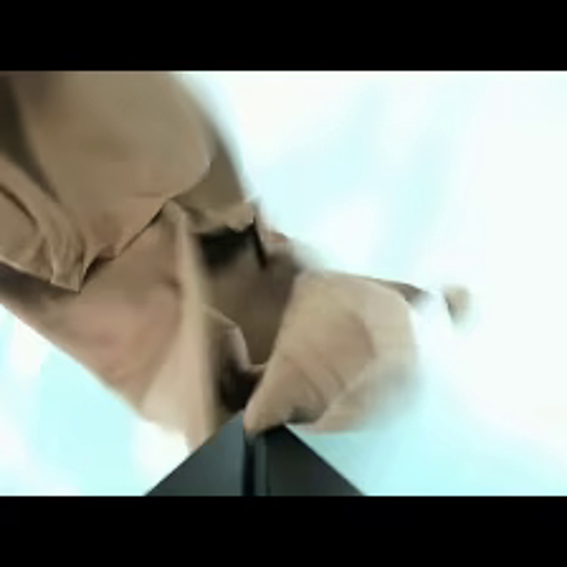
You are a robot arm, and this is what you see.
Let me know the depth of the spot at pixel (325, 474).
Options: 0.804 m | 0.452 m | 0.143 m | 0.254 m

0.143 m

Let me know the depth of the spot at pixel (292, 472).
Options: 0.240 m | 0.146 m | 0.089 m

0.146 m

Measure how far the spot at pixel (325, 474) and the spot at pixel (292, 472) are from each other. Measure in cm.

0.9 cm.

